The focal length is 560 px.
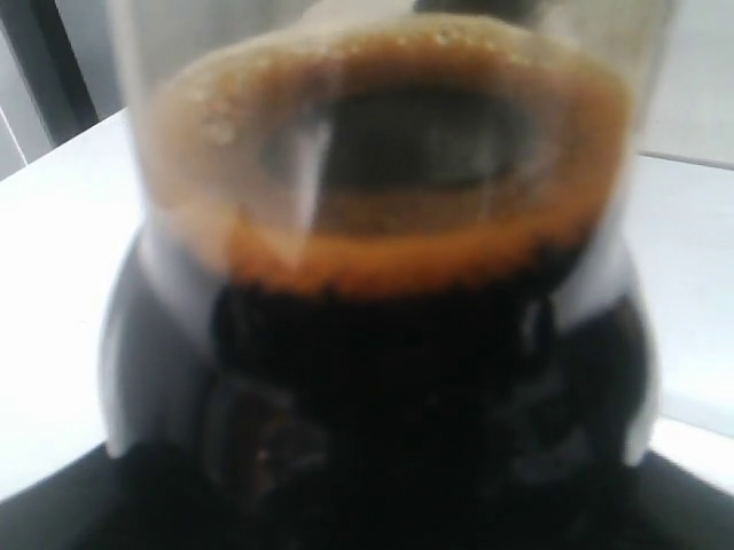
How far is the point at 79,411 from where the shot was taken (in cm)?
33.0

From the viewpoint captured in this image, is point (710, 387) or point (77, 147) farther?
point (77, 147)

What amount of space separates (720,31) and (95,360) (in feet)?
2.25

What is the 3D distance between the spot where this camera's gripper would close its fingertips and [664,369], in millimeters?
251

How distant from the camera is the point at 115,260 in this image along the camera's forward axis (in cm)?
43.7

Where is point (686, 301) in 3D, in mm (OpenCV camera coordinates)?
(197, 32, 350)

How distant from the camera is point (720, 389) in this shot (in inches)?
11.67

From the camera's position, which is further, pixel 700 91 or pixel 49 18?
pixel 49 18

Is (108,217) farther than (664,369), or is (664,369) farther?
(108,217)

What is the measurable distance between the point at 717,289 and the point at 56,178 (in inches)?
21.52

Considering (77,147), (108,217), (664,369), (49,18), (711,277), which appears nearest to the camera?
(664,369)

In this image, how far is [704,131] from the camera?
52.1cm

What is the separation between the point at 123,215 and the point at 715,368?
0.44 meters

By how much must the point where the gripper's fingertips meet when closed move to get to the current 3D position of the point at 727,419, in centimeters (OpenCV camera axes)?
(17.7, 5.2, 16.2)

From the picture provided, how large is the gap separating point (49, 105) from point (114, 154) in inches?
22.29

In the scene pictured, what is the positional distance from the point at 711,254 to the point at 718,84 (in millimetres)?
313

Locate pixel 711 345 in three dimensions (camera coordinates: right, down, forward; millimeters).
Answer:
(195, 54, 320)

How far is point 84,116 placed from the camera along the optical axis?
106.5 cm

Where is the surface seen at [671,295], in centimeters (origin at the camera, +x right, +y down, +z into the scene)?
(19.1, 2.8, 35.5)

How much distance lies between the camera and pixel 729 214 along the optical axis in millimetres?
418

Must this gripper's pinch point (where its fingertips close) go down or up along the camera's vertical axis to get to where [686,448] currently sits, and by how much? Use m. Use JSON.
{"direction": "down", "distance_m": 0.063}

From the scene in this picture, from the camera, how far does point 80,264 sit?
0.43m

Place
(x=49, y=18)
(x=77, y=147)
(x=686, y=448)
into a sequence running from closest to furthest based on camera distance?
(x=686, y=448)
(x=77, y=147)
(x=49, y=18)

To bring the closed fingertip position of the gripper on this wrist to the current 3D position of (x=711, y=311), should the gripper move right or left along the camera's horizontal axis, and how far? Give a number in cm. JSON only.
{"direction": "right", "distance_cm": 20.6}

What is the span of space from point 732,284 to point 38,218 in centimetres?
52.6

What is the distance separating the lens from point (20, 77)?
96.5 cm

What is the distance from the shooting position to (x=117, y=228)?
18.51 inches
